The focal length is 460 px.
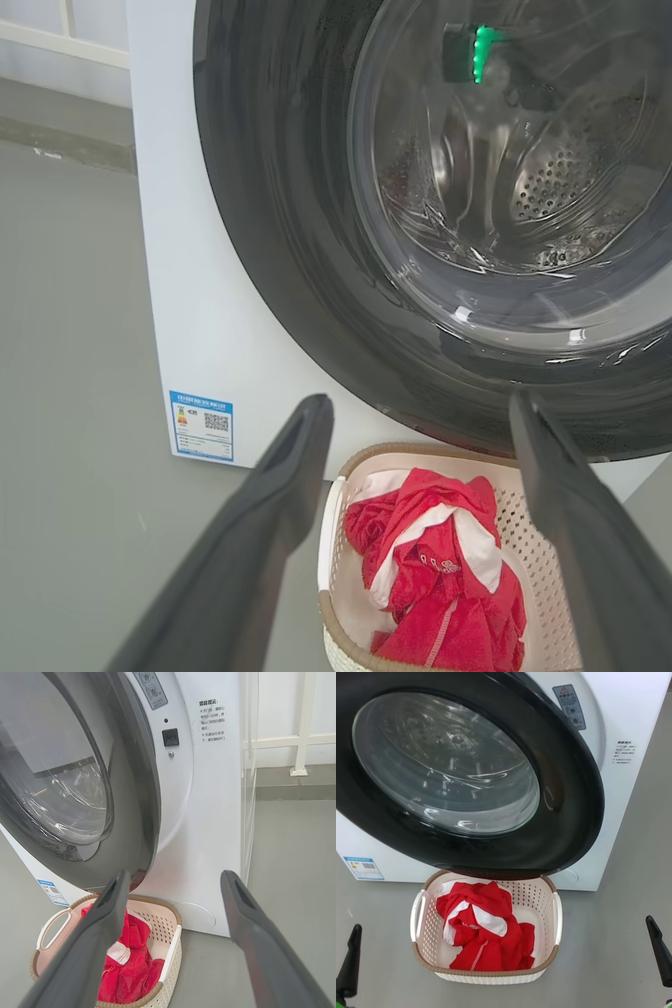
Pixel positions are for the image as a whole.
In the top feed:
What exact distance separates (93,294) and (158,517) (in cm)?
43.7

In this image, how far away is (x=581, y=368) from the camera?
38.3cm

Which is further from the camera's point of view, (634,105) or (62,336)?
(62,336)

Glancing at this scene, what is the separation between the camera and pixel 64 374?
0.723 meters

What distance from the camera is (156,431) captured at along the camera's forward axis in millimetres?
666

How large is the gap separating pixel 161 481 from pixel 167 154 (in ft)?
1.310

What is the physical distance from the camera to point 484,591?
42.8cm

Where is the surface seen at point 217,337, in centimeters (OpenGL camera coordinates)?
(-11.4, -0.1, -48.8)

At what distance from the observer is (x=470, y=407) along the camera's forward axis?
41.4 cm

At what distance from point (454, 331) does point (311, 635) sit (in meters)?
0.350

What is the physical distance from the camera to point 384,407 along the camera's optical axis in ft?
1.372

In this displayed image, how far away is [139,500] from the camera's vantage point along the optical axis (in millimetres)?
591

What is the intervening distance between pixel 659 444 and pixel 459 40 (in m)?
0.353

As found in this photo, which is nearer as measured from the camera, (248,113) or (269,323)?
(248,113)

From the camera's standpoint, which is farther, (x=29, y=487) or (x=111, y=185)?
(x=111, y=185)

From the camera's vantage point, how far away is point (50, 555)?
535 millimetres

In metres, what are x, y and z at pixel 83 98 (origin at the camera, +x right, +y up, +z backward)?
(-0.600, 0.572, -1.208)
